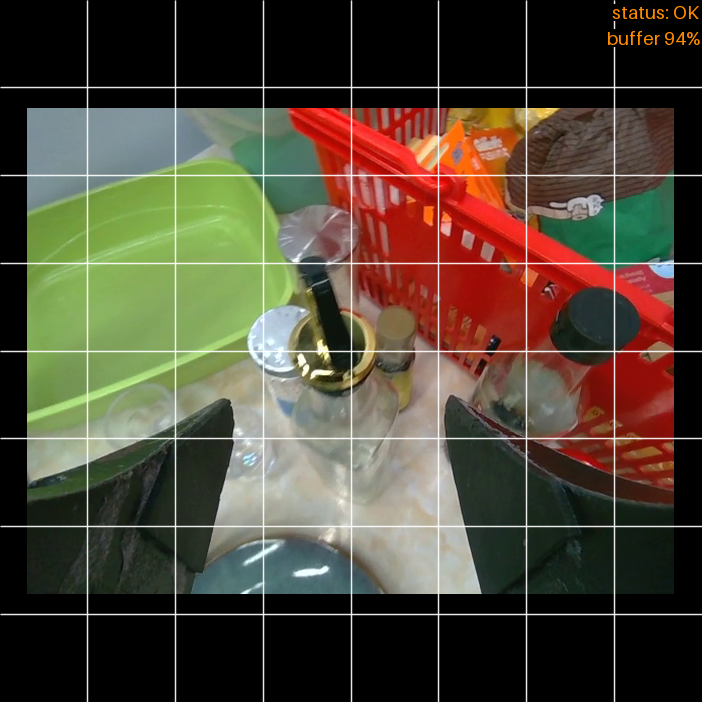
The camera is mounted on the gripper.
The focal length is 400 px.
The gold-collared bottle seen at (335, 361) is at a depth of 14 centimeters.
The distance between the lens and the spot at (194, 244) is 53 centimeters.
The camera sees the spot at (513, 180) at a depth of 39 centimeters.
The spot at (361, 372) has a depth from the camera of 15 centimeters.
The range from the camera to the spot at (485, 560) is 11 centimeters.
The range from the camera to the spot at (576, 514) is 7 centimeters.
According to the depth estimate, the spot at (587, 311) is 17 centimeters from the camera.
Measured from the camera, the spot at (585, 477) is 8 centimeters away.
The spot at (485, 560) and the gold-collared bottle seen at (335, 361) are 8 centimeters apart.
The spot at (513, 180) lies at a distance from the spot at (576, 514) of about 40 centimeters.
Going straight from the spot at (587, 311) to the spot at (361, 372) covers 11 centimeters.
